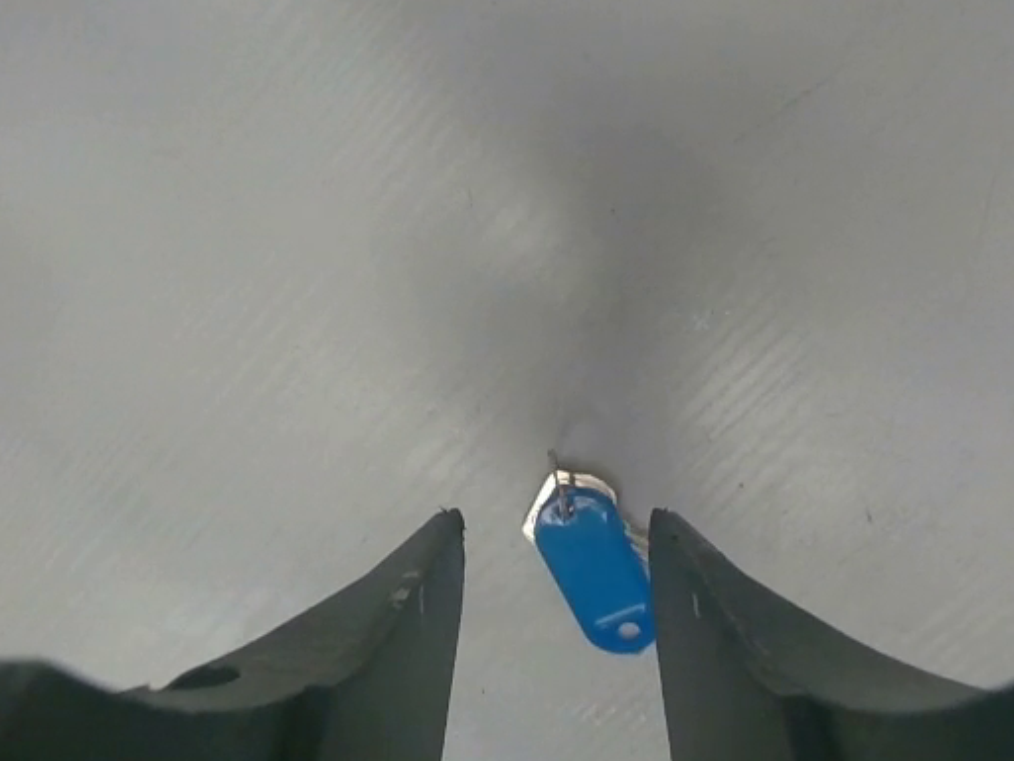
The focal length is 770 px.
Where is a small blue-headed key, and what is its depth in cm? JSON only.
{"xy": [574, 524], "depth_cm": 19.1}
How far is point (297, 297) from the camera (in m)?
0.184
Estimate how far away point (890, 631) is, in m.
0.199
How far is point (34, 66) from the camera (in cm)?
17.3
